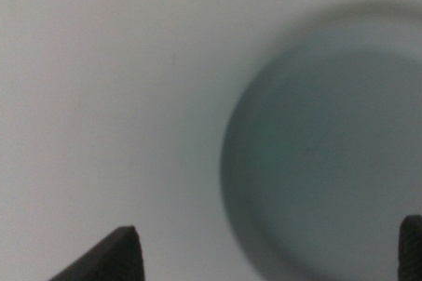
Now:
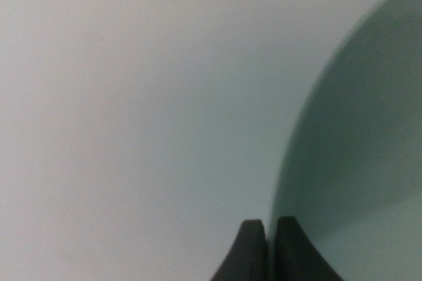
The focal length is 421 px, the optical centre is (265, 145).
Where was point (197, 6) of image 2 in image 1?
out of view
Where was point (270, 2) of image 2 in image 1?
out of view
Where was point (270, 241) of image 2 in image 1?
on the gripper
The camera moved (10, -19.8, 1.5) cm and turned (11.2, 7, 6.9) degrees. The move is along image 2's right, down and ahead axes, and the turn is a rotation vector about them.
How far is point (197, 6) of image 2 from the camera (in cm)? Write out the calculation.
In image 1: out of view, so can't triangulate
Depth by eye ≈ 30.2 cm
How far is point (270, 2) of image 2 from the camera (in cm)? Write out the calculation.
In image 1: out of view, so can't triangulate
Depth by eye ≈ 30.8 cm
